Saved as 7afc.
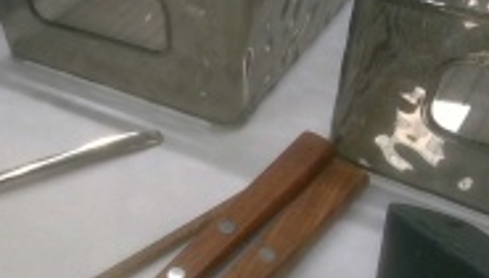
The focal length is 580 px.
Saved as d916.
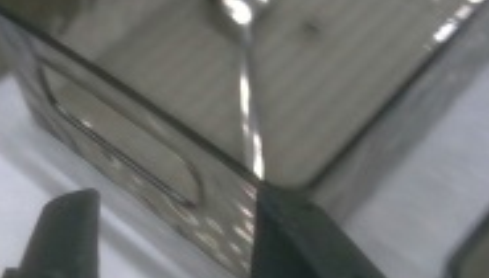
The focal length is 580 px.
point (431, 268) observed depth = 23.2 centimetres
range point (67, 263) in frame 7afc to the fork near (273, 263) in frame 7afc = 7.8 centimetres
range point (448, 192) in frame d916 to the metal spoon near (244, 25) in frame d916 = 12.8 centimetres
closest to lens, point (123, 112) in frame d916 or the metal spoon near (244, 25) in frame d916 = point (123, 112) in frame d916
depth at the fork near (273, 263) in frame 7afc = 20.1 centimetres
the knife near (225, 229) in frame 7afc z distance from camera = 21.3 centimetres
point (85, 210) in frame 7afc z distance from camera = 23.1 centimetres
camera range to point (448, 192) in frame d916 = 25.3 centimetres
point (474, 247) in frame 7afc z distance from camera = 8.9 centimetres
